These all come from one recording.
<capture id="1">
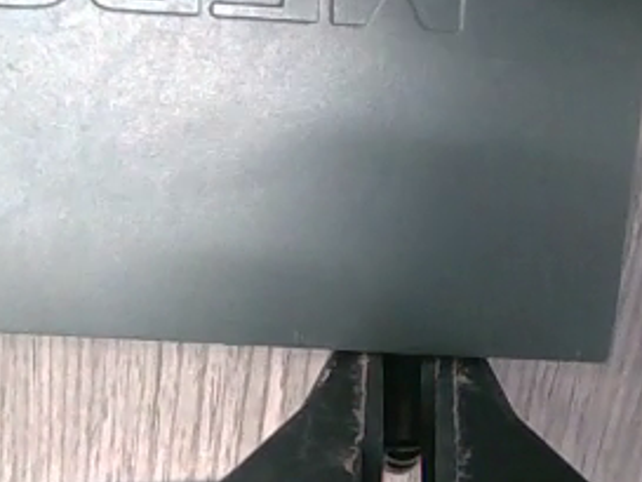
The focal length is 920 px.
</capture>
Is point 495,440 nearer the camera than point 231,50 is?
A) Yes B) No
A) Yes
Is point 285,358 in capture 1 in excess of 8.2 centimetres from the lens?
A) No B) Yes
B) Yes
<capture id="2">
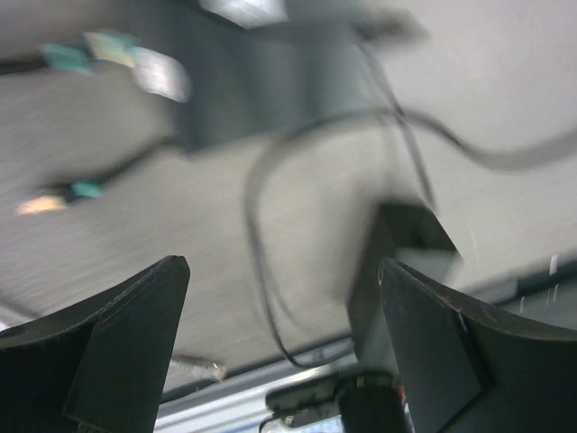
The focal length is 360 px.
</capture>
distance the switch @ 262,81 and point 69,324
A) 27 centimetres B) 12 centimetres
B) 12 centimetres
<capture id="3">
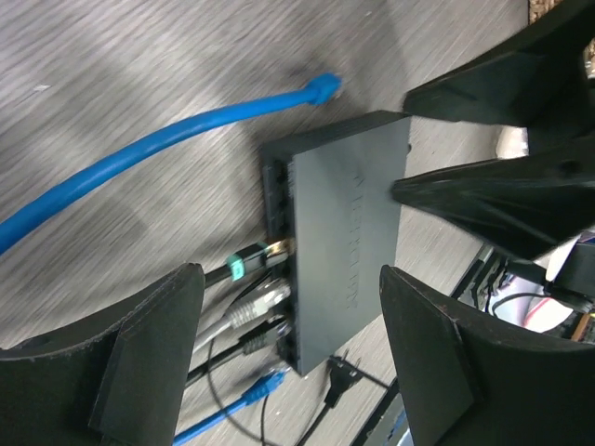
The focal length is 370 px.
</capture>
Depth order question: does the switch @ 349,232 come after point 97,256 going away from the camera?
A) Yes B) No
A) Yes
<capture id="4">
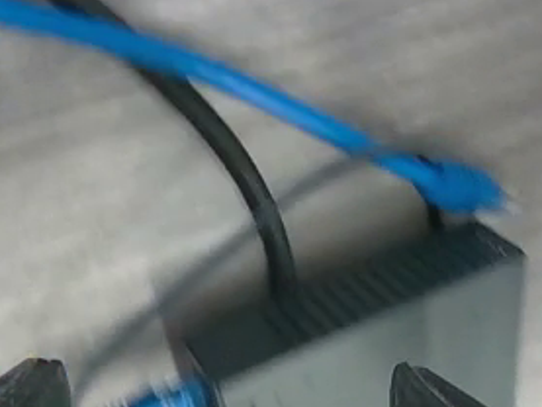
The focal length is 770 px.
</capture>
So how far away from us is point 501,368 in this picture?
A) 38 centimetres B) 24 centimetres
B) 24 centimetres
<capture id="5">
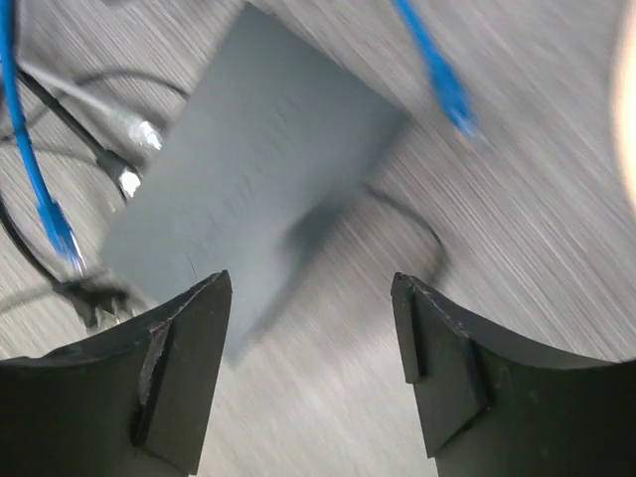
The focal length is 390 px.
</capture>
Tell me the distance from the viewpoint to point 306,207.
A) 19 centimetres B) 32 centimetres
A) 19 centimetres
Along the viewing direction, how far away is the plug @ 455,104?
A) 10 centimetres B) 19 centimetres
B) 19 centimetres
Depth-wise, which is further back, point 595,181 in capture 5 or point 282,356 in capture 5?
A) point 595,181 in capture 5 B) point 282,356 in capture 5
B) point 282,356 in capture 5
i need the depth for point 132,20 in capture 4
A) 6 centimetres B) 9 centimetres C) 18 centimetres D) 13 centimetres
C) 18 centimetres
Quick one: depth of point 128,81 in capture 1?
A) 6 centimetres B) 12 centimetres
B) 12 centimetres
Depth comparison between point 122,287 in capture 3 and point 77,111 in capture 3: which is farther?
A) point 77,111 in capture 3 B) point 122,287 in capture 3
B) point 122,287 in capture 3
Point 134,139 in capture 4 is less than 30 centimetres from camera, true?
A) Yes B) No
A) Yes
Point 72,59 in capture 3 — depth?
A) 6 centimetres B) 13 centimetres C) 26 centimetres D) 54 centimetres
B) 13 centimetres
